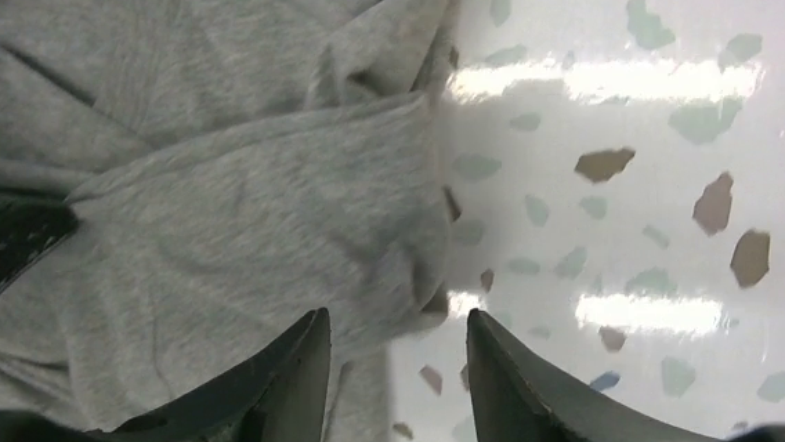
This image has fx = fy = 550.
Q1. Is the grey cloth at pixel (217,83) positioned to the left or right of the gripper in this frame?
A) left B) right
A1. A

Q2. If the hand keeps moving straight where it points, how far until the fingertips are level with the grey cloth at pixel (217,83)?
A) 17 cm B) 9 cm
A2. B

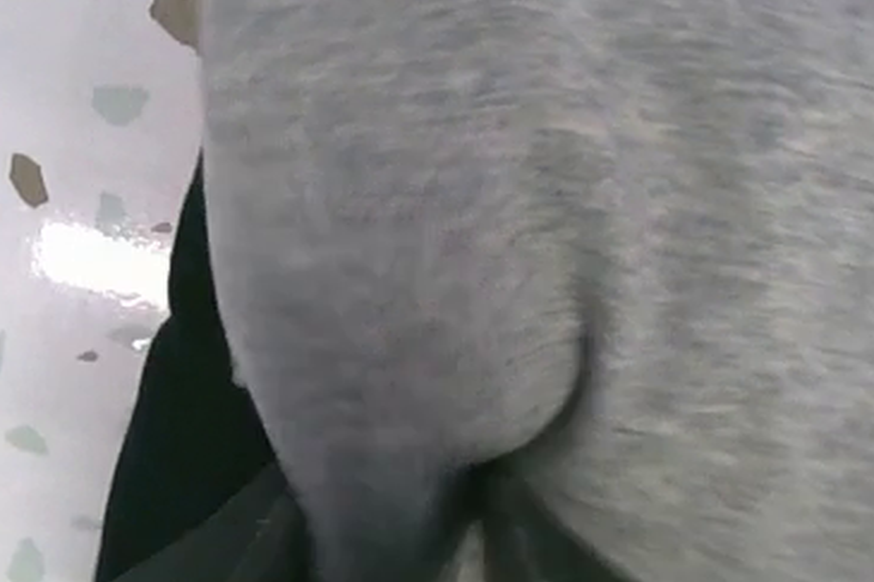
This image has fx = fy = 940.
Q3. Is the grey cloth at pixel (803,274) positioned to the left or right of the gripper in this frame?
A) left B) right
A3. B

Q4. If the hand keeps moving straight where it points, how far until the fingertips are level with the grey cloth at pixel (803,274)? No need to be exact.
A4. 2 cm

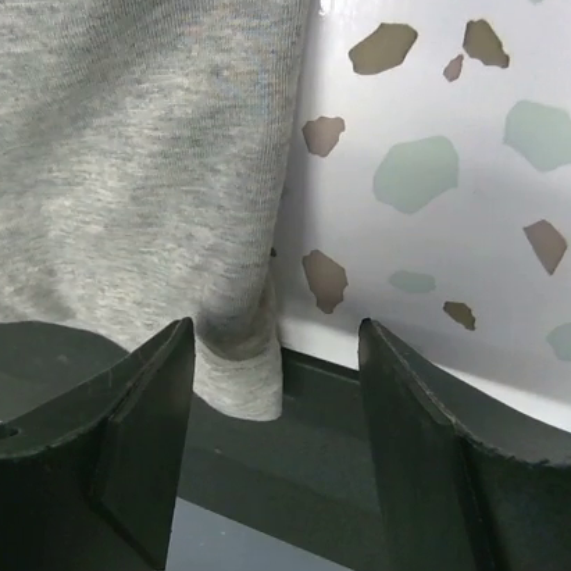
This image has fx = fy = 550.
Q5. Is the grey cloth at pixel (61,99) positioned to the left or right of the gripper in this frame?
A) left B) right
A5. A

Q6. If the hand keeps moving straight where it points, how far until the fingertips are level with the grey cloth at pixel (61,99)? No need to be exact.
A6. 2 cm

